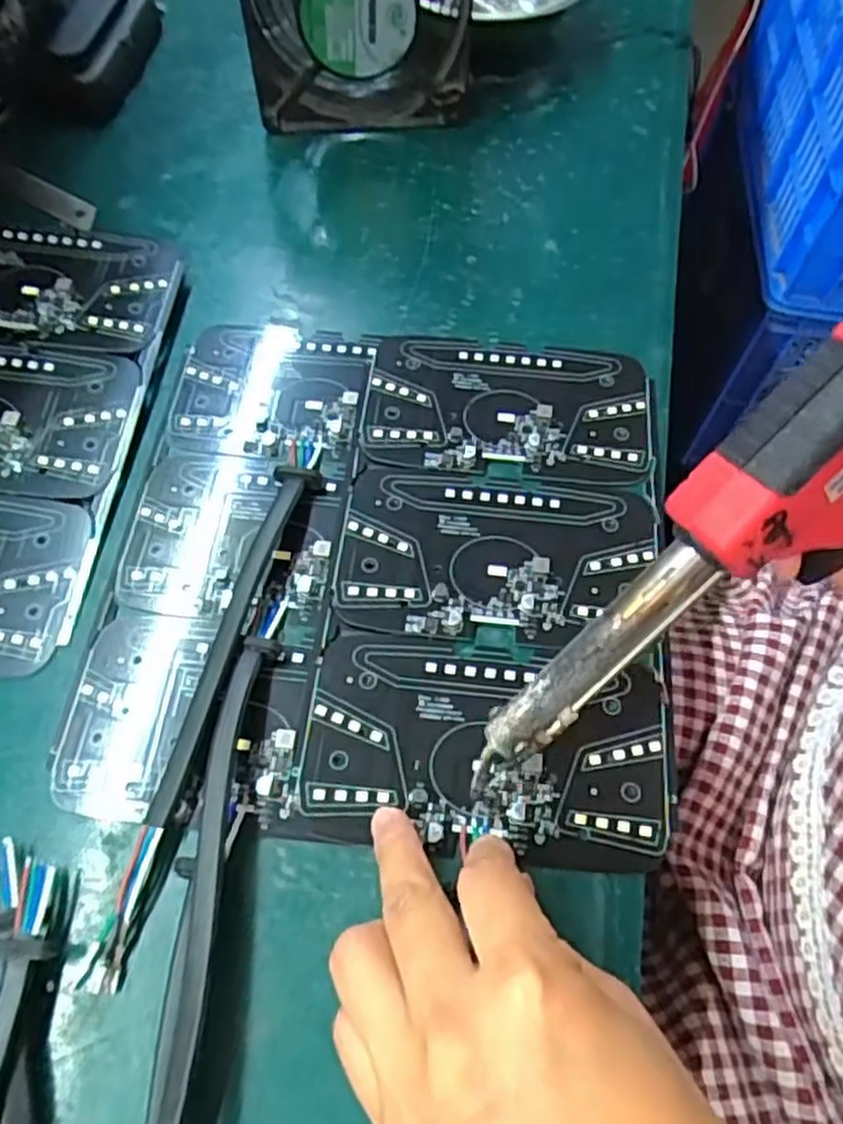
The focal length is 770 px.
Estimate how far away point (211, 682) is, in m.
0.29
